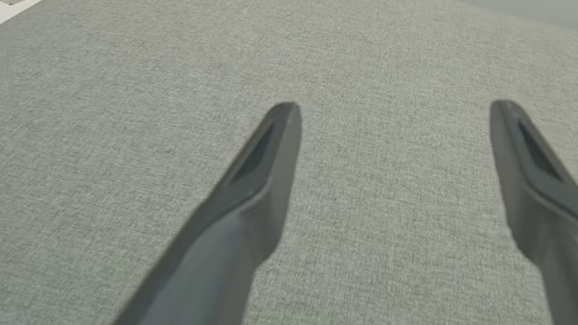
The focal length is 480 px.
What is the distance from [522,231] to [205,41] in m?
0.296

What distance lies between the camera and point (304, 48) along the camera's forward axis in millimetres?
342

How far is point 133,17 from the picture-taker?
36.4cm

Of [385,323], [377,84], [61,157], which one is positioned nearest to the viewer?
[385,323]

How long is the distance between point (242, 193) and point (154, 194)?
6.83 inches

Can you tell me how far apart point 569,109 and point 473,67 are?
7.5cm

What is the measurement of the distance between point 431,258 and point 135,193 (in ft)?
0.474

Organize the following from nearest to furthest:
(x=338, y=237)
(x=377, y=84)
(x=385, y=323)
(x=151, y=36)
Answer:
(x=385, y=323)
(x=338, y=237)
(x=377, y=84)
(x=151, y=36)

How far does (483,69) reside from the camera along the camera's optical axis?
0.338 meters

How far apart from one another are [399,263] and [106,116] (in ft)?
0.583

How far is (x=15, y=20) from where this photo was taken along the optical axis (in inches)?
14.81

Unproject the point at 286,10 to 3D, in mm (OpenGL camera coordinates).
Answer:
(-3, 124, -383)

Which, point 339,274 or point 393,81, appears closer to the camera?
point 339,274

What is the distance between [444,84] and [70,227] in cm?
23.5

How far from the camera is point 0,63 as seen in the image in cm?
32.3

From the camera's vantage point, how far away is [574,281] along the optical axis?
0.211ft

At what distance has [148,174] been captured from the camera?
256mm

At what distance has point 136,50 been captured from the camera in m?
0.332

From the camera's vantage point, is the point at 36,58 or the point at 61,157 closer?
the point at 61,157

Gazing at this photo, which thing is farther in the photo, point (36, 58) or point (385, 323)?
point (36, 58)

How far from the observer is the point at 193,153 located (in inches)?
10.48

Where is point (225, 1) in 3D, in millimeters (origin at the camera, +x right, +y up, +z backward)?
(-52, 131, -387)

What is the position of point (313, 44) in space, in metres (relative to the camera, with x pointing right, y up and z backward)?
(0.017, 0.087, -0.346)
